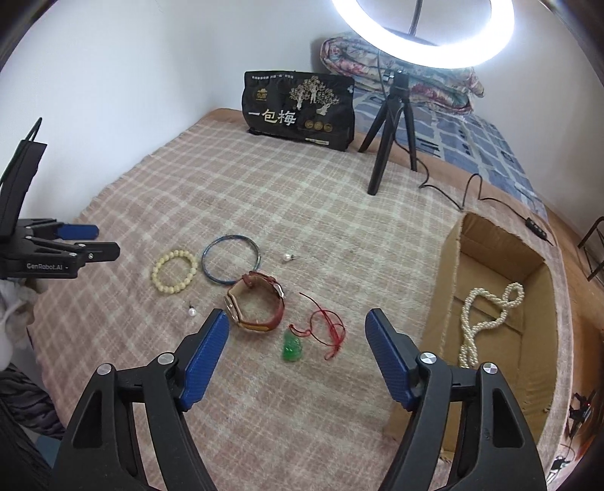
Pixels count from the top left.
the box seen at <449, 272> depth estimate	7.4 in
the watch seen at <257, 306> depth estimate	8.8 in
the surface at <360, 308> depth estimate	8.7 in
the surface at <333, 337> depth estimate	8.0 in
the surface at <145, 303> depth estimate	8.7 in
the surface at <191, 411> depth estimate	6.2 in
